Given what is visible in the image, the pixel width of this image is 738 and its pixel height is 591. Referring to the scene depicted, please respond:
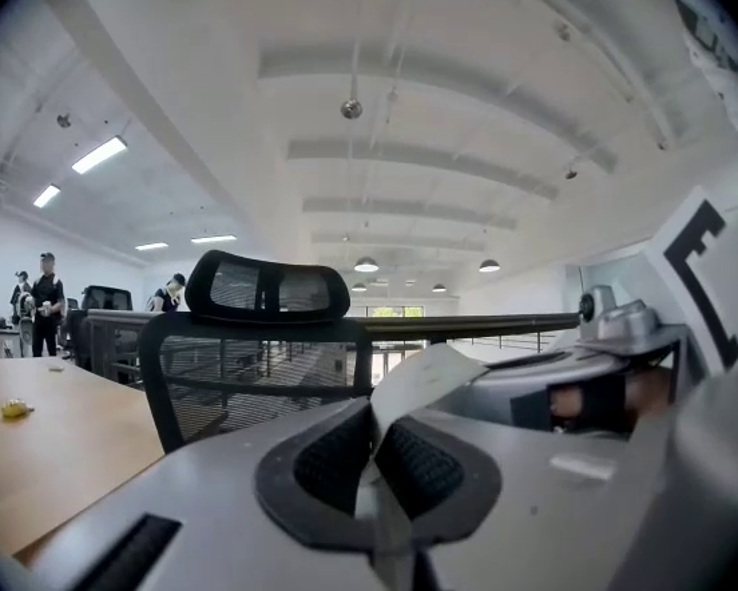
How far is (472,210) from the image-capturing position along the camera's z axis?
14.217 ft

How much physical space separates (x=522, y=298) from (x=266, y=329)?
6.234 metres

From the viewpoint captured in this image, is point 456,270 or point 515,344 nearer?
point 515,344

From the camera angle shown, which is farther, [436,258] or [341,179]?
[436,258]

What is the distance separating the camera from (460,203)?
411.9 cm

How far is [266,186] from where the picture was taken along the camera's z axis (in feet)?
7.884

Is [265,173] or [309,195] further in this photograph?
[309,195]

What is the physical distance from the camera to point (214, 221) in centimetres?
363.3

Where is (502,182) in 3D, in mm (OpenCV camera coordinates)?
(2510, -2140, 3164)

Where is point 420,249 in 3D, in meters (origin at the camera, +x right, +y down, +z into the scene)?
(1.446, -1.300, 5.533)

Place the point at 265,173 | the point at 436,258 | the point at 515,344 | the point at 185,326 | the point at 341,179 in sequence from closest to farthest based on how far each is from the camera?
the point at 185,326, the point at 265,173, the point at 341,179, the point at 515,344, the point at 436,258

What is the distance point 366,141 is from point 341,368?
11.227ft

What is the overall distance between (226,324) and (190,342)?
0.257 feet

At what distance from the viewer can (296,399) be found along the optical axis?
43.0 centimetres

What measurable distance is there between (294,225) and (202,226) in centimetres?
218.7

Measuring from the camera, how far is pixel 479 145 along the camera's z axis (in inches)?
102.06

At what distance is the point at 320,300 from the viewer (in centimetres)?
48.9

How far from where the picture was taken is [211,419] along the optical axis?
0.297 m

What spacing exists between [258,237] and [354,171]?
6.680 ft

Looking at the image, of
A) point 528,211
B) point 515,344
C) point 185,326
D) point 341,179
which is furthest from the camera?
point 515,344

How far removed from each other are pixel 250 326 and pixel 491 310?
21.599ft

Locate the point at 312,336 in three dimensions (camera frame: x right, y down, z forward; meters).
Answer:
(-0.137, 0.099, 0.471)

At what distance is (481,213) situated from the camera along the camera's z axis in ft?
14.376
